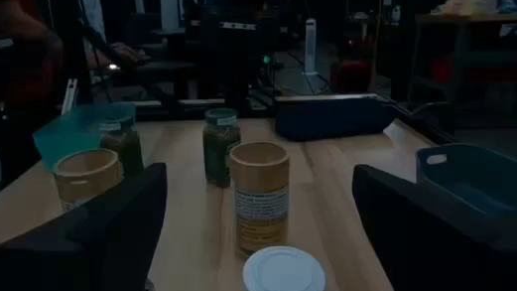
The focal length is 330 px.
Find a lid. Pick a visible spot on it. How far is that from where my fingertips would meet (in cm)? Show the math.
Where the fingertips would meet: at (266, 176), depth: about 10.9 cm
Lid: at (284, 273), depth: about 17.2 cm
Ahead = object depth - fingertip depth = 17.2 - 10.9 = 6.3 cm
Right of the fingertips: about 1.6 cm
Down from the fingertips: about 6.2 cm
Distance = sqrt(ahead^2 + right^2 + down^2) = sqrt(6.3^2 + 1.6^2 + 6.2^2) = 9.0 cm
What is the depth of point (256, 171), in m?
0.29
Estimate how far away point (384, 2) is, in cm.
485.4
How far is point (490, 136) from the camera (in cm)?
268.9
